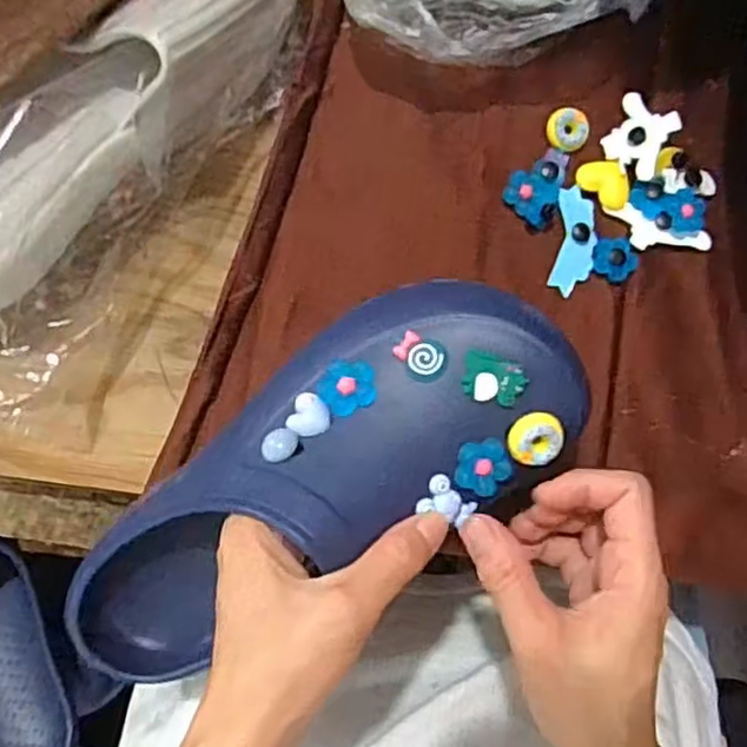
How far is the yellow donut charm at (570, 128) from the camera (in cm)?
44.0
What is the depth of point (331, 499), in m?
0.30
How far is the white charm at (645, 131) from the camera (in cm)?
43.5
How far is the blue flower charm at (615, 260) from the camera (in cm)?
43.0
